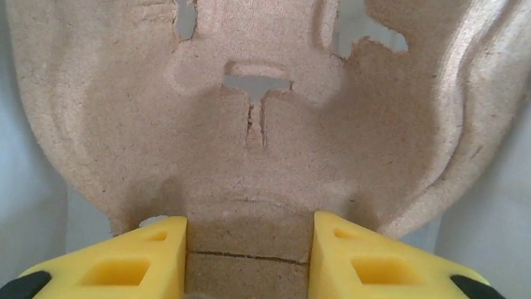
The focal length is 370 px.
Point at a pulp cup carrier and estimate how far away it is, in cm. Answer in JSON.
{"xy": [257, 59], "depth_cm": 10.2}
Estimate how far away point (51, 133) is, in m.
0.085
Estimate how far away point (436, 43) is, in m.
0.082
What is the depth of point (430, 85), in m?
0.083
